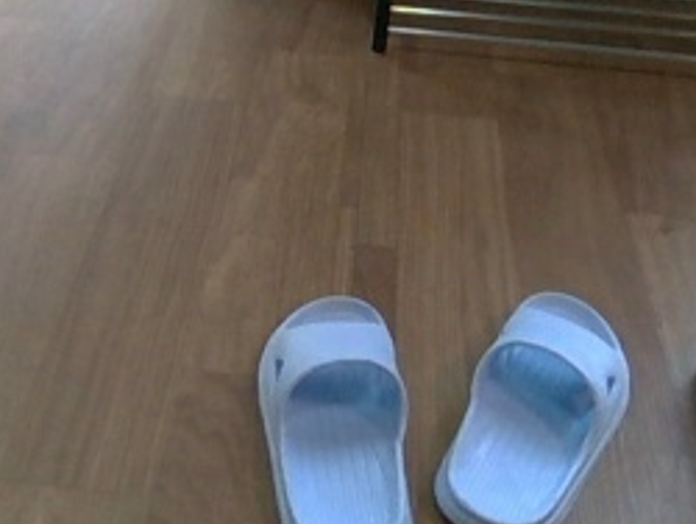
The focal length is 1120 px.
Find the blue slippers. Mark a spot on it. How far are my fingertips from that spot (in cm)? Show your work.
Where the fingertips would meet: pixel (305, 400), depth ≈ 10.2 cm
Blue slippers: pixel (535, 416), depth ≈ 77.1 cm
Forward = object depth - fingertip depth = 77.1 - 10.2 = 66.9 cm
Right of the fingertips ≈ 21.9 cm
Down from the fingertips ≈ 15.2 cm
Total distance = √(forward² + right² + down²) = √(66.9² + 21.9² + 15.2²) = 72.0 cm
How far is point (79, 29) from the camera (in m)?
1.350
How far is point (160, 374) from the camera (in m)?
0.836
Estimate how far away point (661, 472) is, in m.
0.766
